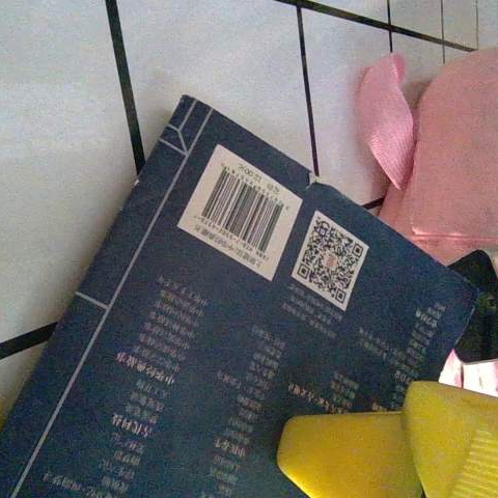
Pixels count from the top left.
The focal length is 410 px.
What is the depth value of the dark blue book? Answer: The camera is 0.116 metres from the dark blue book.
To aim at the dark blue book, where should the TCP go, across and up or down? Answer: Correction is 0.012 metres right and 0.008 metres up.
